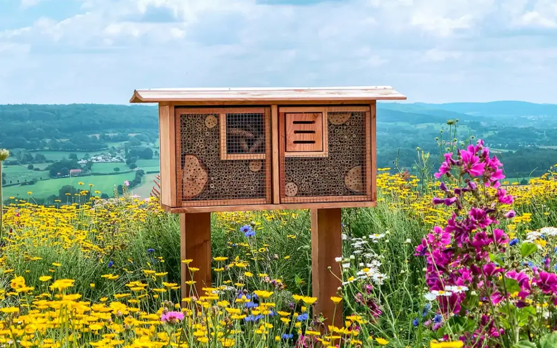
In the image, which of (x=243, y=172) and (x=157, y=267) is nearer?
(x=243, y=172)

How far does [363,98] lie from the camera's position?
3711 millimetres

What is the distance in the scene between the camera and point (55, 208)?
234 inches

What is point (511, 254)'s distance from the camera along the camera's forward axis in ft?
8.44

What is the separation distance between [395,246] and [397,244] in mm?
46

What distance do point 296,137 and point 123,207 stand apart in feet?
8.96

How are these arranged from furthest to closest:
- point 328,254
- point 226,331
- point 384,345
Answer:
point 328,254, point 384,345, point 226,331

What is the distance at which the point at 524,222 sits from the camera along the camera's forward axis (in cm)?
555

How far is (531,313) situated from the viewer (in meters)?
2.40

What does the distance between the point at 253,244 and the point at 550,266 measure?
2663 mm

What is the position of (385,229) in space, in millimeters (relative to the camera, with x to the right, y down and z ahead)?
(778, 400, 4754)

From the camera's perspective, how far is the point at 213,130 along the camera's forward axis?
361 centimetres

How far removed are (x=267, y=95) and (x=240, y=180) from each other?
0.50m

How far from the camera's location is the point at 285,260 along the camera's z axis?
15.4 feet

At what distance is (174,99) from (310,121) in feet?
2.60

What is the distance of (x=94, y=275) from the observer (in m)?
4.90

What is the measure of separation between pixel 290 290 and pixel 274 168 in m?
1.27

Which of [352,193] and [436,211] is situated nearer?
[352,193]

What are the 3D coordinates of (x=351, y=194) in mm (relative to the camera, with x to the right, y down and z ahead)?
(424, 119, 3832)

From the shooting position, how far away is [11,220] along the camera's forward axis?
19.9 ft

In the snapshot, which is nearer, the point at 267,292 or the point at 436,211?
the point at 267,292

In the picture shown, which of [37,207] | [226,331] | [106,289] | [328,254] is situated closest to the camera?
[226,331]

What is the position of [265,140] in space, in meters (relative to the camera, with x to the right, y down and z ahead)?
(-0.07, -0.19, 3.67)
